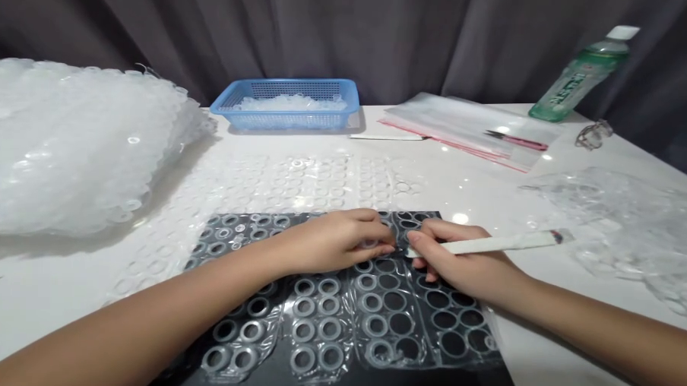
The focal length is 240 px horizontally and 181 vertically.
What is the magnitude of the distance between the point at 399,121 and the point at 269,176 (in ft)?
0.986

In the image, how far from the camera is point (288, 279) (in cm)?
26.4

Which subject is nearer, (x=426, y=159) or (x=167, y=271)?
(x=167, y=271)

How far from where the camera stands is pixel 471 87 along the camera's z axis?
1.714ft

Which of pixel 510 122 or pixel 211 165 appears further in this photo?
pixel 510 122

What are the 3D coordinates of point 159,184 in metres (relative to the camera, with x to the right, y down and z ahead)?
(-0.266, -0.017, 0.347)

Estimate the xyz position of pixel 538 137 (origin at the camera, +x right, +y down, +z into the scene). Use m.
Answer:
(0.372, -0.142, 0.456)

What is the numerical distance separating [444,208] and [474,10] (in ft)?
1.468

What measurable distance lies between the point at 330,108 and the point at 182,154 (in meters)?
0.298

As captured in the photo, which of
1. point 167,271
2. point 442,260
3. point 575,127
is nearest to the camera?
point 442,260

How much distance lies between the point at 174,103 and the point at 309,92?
28.4 centimetres

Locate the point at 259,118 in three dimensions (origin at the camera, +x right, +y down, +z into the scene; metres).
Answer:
(-0.155, -0.183, 0.426)

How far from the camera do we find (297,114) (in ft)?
1.409

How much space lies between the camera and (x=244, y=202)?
0.334 metres

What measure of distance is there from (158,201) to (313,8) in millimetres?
485

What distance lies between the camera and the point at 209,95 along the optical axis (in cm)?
50.2

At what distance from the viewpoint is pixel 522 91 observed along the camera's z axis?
22.36 inches

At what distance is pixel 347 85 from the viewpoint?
19.92 inches

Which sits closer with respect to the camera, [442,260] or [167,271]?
[442,260]

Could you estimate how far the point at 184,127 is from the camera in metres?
0.373

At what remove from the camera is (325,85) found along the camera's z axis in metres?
0.518

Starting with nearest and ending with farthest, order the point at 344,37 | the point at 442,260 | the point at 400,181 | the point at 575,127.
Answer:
the point at 442,260, the point at 400,181, the point at 344,37, the point at 575,127

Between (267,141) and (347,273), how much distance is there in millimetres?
320
